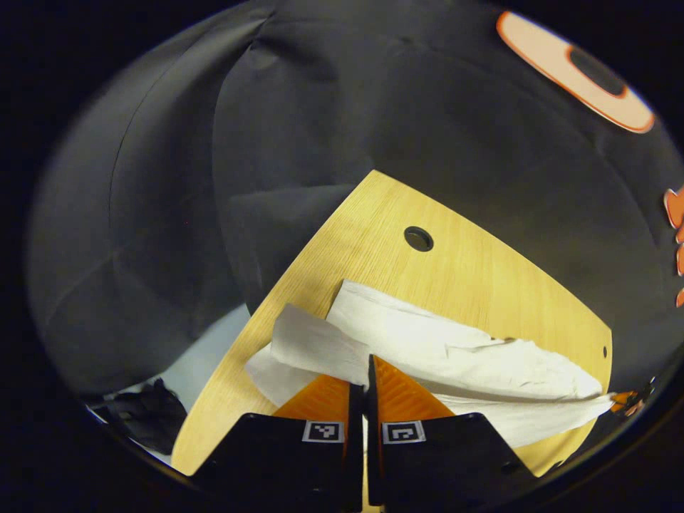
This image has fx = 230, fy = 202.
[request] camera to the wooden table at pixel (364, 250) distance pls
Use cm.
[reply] 32.3 cm
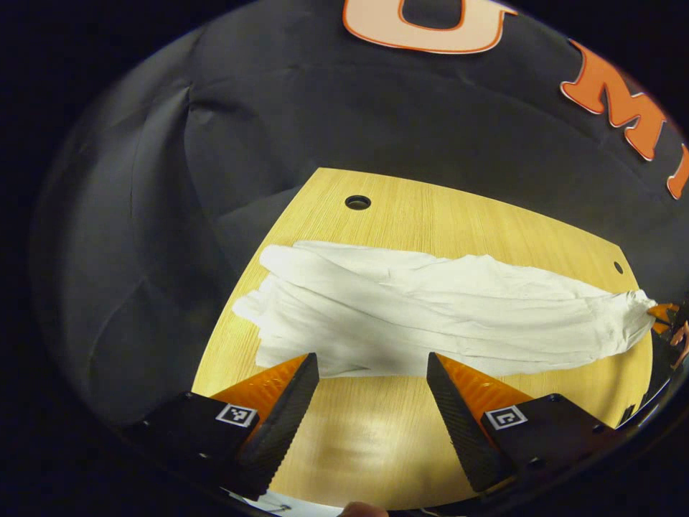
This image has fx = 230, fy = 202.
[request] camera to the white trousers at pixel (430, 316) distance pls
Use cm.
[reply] 28.1 cm
